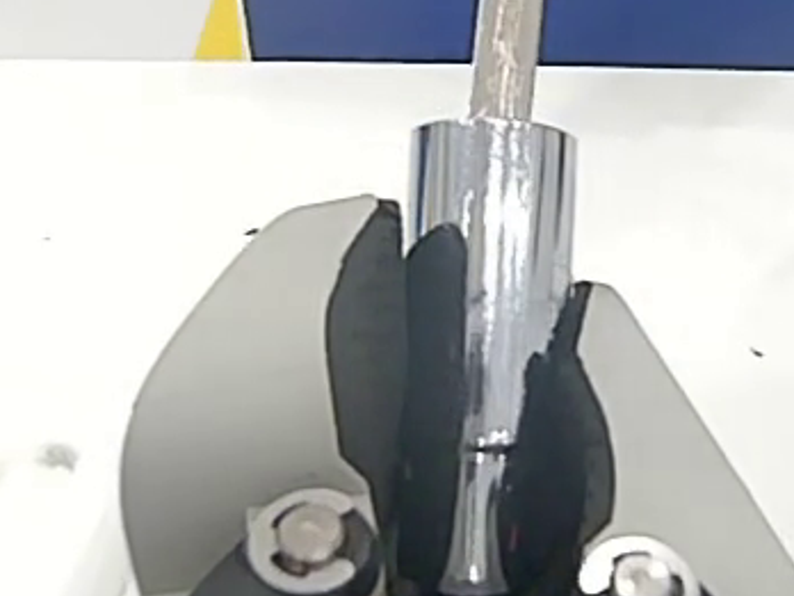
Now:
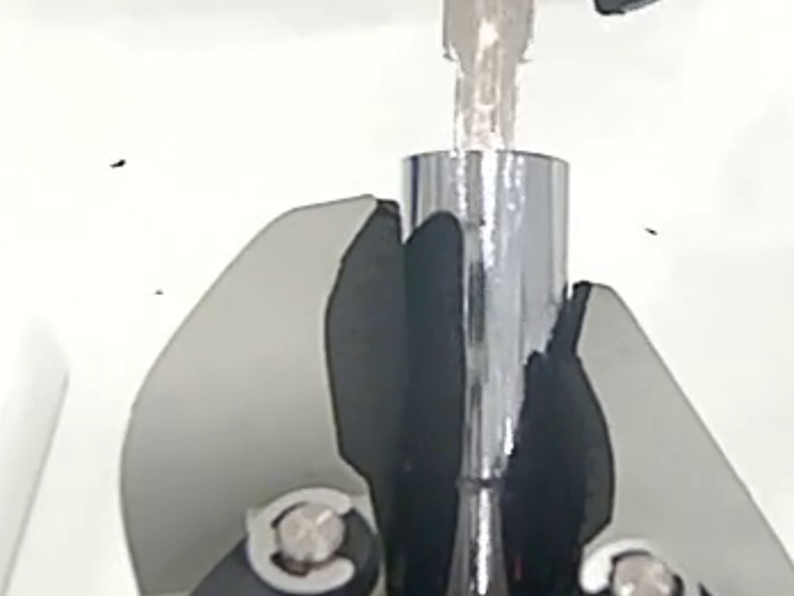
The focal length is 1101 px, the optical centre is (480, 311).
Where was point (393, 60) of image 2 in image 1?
hidden
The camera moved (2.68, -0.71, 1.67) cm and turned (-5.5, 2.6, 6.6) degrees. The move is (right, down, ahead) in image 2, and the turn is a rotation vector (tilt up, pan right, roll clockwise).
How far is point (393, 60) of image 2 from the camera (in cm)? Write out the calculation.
Match in image 1: hidden, so can't triangulate
Depth: about 56.6 cm
